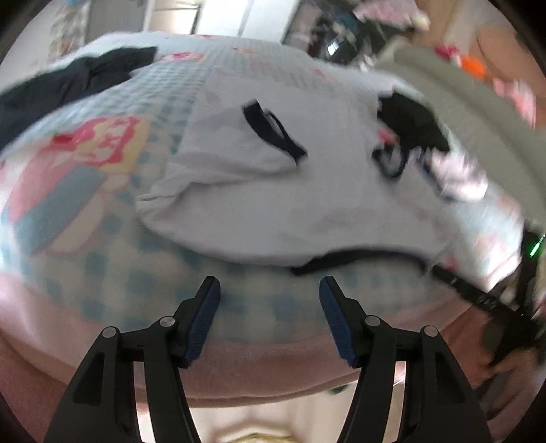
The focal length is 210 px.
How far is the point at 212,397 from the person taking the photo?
7.6 cm

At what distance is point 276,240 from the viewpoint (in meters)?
0.138

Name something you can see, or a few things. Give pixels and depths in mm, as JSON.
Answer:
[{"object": "white T-shirt", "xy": [273, 191], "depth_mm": 166}]

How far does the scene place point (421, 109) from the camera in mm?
440

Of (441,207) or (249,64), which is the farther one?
(249,64)

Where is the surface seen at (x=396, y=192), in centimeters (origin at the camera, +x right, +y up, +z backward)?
(17.0, 4.6, -24.0)

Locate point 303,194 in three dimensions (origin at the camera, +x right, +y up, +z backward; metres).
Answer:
(0.030, 0.027, -0.176)

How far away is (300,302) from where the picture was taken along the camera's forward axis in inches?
4.82

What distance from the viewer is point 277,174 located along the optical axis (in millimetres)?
180

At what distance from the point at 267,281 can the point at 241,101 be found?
268 millimetres

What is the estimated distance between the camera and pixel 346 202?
0.615 feet

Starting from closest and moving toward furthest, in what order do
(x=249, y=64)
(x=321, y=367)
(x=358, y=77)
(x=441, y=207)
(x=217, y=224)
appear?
(x=321, y=367)
(x=217, y=224)
(x=441, y=207)
(x=249, y=64)
(x=358, y=77)

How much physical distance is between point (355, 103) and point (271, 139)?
0.564 meters

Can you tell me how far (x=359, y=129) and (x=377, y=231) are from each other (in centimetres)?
28.2

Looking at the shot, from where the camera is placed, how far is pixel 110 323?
78 millimetres

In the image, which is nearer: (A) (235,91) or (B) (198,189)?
(B) (198,189)

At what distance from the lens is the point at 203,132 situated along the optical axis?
189mm

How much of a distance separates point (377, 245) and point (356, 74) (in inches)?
44.12
